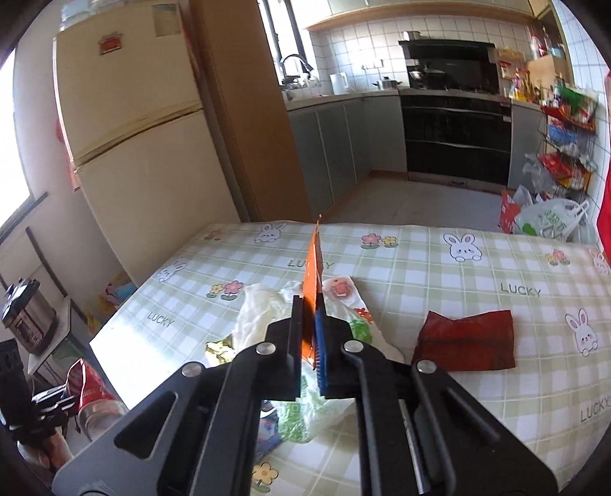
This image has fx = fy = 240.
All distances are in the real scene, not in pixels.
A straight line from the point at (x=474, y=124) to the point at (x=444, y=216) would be 31.9 in long.
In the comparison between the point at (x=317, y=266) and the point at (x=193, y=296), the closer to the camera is the point at (x=317, y=266).
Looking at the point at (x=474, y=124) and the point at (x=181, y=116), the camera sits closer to the point at (x=181, y=116).
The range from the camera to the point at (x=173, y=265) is 23.1 in.
